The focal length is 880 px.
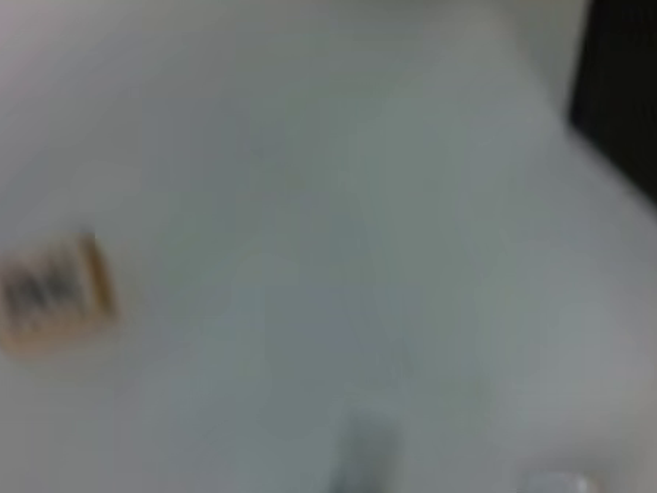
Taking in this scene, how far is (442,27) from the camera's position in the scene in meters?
0.263

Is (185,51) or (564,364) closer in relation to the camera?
(564,364)

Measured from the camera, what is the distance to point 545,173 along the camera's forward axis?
246mm

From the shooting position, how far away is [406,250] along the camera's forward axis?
24.7 cm

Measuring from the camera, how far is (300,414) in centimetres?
23.8

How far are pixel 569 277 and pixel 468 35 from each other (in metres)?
0.077

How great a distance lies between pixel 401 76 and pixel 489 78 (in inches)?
1.00

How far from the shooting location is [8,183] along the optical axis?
0.893 feet

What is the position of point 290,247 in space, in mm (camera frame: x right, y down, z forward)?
(-11, 0, 252)

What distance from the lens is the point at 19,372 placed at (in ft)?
0.836

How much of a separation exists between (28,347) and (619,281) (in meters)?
0.165

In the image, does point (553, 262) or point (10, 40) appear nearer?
point (553, 262)

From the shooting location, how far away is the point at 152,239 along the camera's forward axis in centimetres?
26.0

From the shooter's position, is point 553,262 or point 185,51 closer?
point 553,262

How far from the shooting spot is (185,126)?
26.8 cm

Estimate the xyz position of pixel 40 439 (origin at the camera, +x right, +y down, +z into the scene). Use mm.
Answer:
(-80, 54, 248)

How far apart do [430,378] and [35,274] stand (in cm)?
11.5

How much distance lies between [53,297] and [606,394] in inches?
5.97

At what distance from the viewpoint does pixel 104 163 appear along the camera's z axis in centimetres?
26.9

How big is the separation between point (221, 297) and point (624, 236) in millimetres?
112

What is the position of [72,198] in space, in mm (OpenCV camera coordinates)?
(-77, -14, 268)
